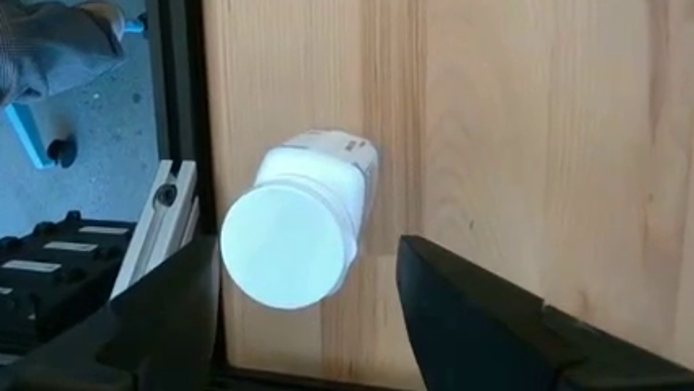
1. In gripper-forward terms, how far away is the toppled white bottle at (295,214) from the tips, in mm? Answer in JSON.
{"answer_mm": 43}
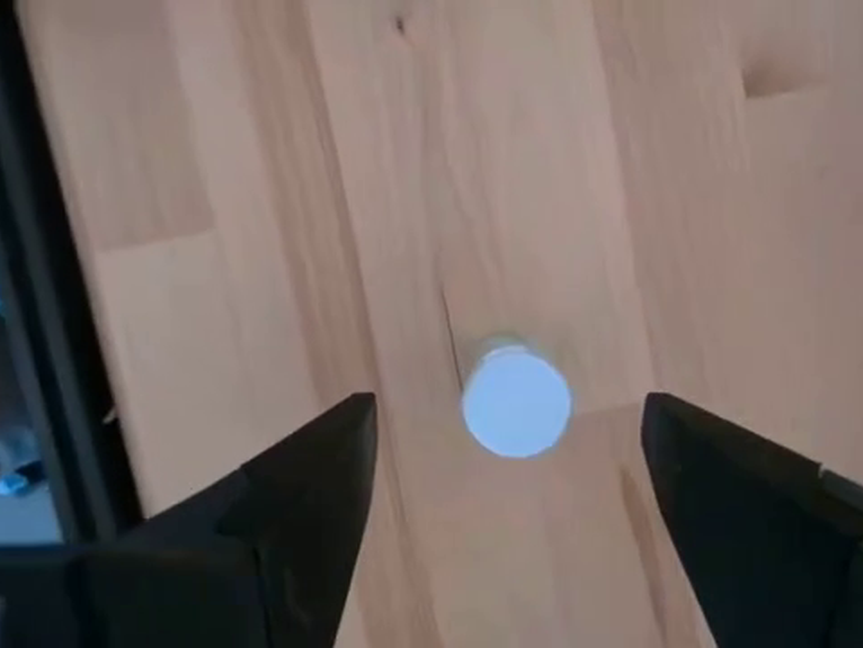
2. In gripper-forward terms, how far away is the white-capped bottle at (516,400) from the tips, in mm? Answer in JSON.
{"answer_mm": 33}
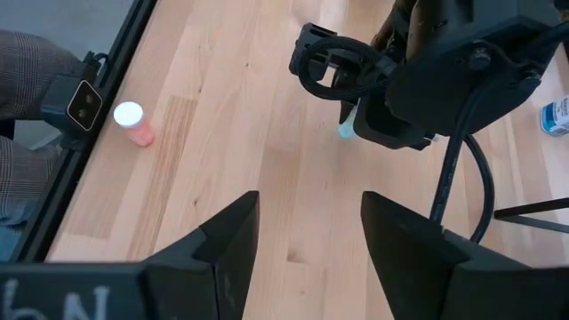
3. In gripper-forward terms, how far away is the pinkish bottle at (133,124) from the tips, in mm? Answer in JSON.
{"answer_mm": 177}
